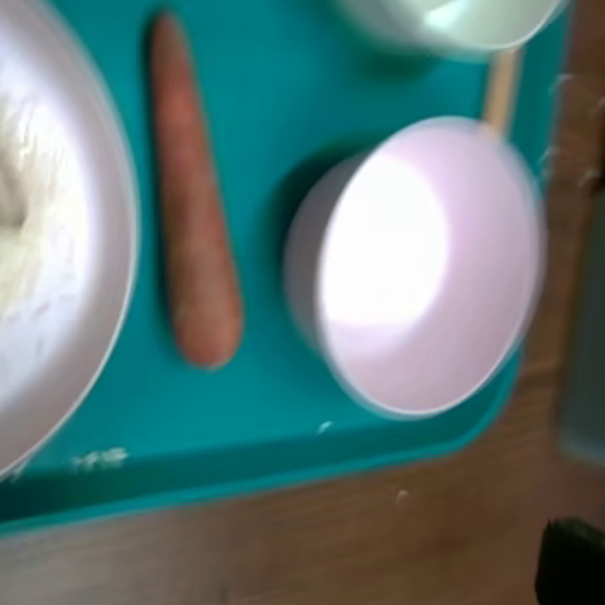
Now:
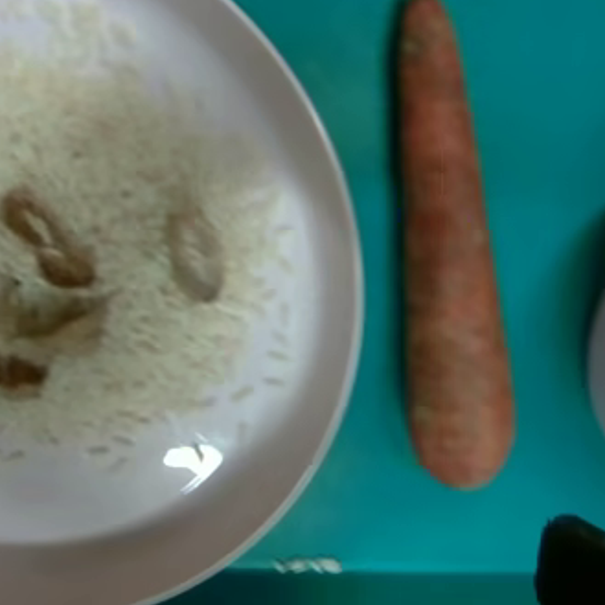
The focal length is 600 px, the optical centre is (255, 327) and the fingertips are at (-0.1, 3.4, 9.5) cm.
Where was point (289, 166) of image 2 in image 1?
[75, 125]
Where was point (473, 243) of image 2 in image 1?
[208, 185]
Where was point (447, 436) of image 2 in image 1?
[201, 323]
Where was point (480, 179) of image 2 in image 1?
[210, 145]
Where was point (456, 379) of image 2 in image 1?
[205, 279]
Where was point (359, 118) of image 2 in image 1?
[124, 98]
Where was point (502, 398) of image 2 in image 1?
[234, 293]
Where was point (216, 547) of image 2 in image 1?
[20, 444]
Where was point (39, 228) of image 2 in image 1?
out of view
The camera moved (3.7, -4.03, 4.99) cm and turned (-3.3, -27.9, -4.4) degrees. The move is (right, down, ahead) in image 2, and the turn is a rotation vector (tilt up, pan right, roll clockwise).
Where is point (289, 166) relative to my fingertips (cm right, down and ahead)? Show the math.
Same point in image 1: (75, 125)
Lens distortion: small
With the camera's turn undone = (75, 125) rotated by (3.3, 27.9, 4.4) degrees = (391, 87)
Parallax in x = 391 - 289 = 102 px
Pixels from centre = 391 - 255 = 136 px
Depth = (focal length × move right - pixels from centre × move ahead) / parallax = (600 × 3.7 - 136 × 4.99) / 102 = (2220 - 678.64) / 102 = 1541.36 / 102 = 15.1 cm
Right of the camera = (x - centre x) × depth / focal length = (289 - 255) × 15.1 / 600 = 0.9 cm
Down from the camera = (y - centre y) × depth / focal length = (166 - 327) × 15.1 / 600 = -4.1 cm
Offset = (right, down, depth) - fingertips = (0.9, -4.1, 15.1) - (-0.1, 3.4, 9.5) = (1.0, -7.5, 5.6) cm
Between the fingers? no
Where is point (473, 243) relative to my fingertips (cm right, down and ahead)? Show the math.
Same point in image 1: (208, 185)
Lens distortion: small
With the camera's turn undone = (208, 185) rotated by (3.3, 27.9, 4.4) degrees = (531, 141)
Parallax in y = 141 - 243 = -102 px
Pixels from centre = 141 - 327 = -186 px
Depth = (focal length × move down - pixels from centre × move ahead) / parallax = (600 × (-4.03) - (-186) × 4.99) / (-102) = (-2418 - (-928.14)) / (-102) = -1489.86 / (-102) = 14.6 cm
Right of the camera = (x - centre x) × depth / focal length = (473 - 255) × 14.6 / 600 = 5.3 cm
Down from the camera = (y - centre y) × depth / focal length = (243 - 327) × 14.6 / 600 = -2.0 cm
Offset = (right, down, depth) - fingertips = (5.3, -2.0, 14.6) - (-0.1, 3.4, 9.5) = (5.4, -5.4, 5.1) cm
Between the fingers? no
